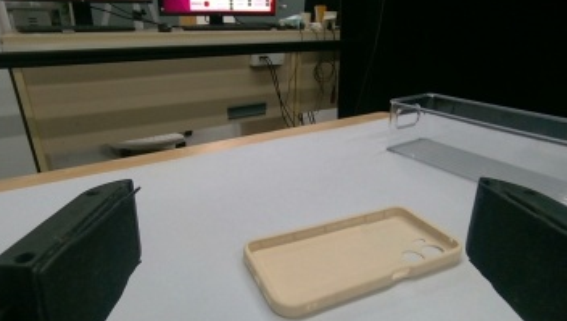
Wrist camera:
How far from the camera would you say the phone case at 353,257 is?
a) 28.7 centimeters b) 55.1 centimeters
a
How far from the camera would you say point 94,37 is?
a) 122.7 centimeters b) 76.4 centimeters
a
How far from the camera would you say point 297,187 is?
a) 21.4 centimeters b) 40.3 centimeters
b
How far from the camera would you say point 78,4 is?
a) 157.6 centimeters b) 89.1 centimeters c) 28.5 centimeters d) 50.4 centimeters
a
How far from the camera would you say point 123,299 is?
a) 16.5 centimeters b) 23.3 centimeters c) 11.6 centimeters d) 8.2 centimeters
b
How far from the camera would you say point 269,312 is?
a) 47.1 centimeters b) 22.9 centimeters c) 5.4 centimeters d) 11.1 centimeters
b
